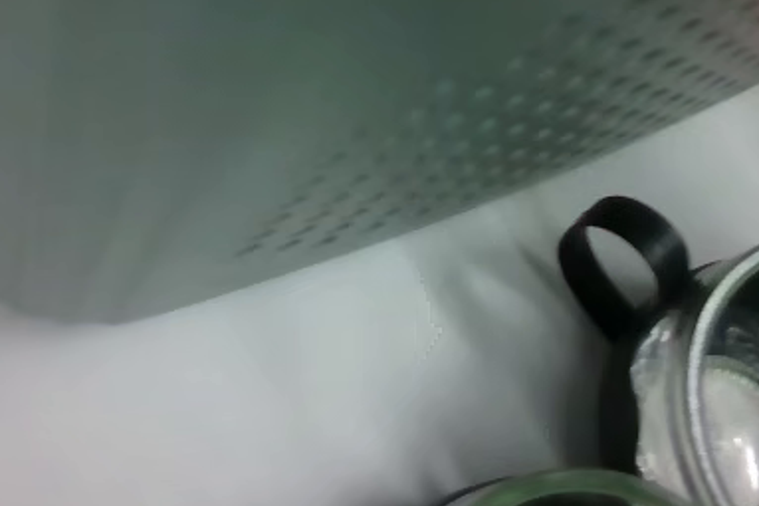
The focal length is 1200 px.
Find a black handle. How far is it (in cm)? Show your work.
Location: (635, 223)
Endpoints: (586, 213), (661, 311)
Apparent size = sqrt((661 - 586)**2 + (311 - 213)**2) = 123 px
Real size ~ 2.6 cm
Distance from the camera = focal length * real size / apparent size = 1200 * 2.6 / 123 = 25.4 cm
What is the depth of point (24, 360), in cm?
24.6
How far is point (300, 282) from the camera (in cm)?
26.5
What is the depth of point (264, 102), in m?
0.123
